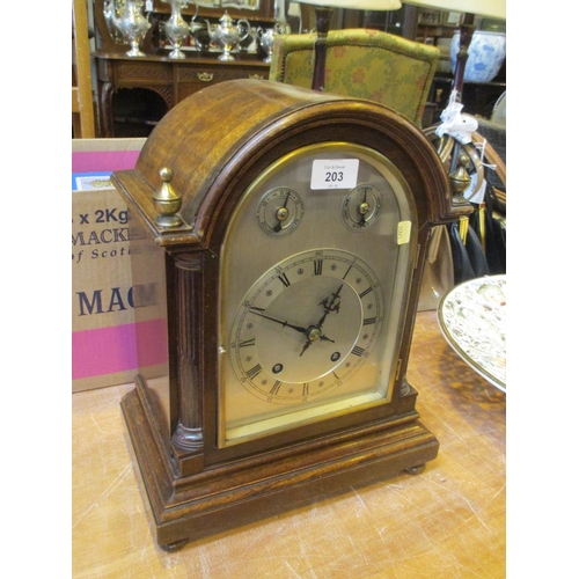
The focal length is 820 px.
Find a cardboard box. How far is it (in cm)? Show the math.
Position in the image: (102, 269)
Edge pixels: (97, 139), (107, 385)
Apparent size = √((107 - 97)² + (385 - 139)²) = 246 px
Actual size ≈ 24.0 cm
Distance from the camera = focal length · actual size / apparent size = 820 · 24.0 / 246 = 80.0 cm
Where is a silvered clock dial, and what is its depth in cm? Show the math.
Position in the image: (312, 291)
Edge pixels: (275, 430), (353, 145)
Apparent size = √((353 - 275)² + (430 - 145)²) = 295 px
Actual size ≈ 23.3 cm
Distance from the camera = focal length · actual size / apparent size = 820 · 23.3 / 295 = 64.8 cm
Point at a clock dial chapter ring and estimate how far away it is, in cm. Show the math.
Position in the image: (306, 327)
Edge pixels: (247, 389), (365, 264)
Apparent size = √((365 - 247)² + (389 - 264)²) = 172 px
Actual size ≈ 13.8 cm
Distance from the camera = focal length · actual size / apparent size = 820 · 13.8 / 172 = 65.8 cm
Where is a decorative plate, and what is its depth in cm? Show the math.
Position in the image: (477, 325)
Edge pixels: (469, 280), (499, 389)
Apparent size = √((499 - 469)² + (389 - 280)²) = 113 px
Actual size ≈ 11.6 cm
Distance from the camera = focal length · actual size / apparent size = 820 · 11.6 / 113 = 84.2 cm
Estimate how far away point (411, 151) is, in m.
0.62
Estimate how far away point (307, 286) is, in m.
0.65
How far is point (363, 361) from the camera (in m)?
0.70
